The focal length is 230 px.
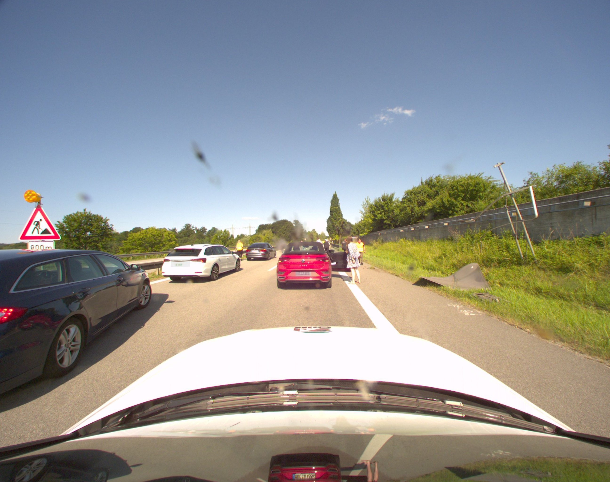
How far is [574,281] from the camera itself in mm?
5852

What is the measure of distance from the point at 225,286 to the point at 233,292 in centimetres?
107

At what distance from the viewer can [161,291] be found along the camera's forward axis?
24.0 ft

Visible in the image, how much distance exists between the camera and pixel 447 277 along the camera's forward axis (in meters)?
9.38

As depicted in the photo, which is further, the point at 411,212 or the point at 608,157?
the point at 411,212

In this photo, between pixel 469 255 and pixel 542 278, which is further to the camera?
pixel 469 255

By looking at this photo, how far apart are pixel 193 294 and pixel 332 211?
58968 millimetres

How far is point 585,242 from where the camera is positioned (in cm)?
676

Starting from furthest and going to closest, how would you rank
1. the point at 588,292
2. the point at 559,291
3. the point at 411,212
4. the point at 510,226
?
the point at 411,212
the point at 510,226
the point at 559,291
the point at 588,292

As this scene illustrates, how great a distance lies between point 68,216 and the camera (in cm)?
2978

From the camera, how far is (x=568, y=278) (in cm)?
610

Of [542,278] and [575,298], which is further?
[542,278]

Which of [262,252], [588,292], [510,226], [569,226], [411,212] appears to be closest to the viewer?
[588,292]

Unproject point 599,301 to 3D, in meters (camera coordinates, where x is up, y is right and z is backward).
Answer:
(-1.34, 6.38, -5.02)

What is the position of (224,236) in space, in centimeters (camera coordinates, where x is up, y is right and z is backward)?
(106, -2683, -7207)

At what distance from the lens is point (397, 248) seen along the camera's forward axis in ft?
66.5

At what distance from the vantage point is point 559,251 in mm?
6864

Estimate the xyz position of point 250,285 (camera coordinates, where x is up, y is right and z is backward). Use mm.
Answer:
(-1603, -2068, -8015)

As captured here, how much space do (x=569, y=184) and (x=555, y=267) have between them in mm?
4508

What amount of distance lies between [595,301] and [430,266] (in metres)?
6.71

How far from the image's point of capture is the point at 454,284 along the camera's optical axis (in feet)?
25.1

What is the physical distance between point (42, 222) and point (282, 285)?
7.27 meters

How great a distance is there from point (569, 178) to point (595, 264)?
4.90m
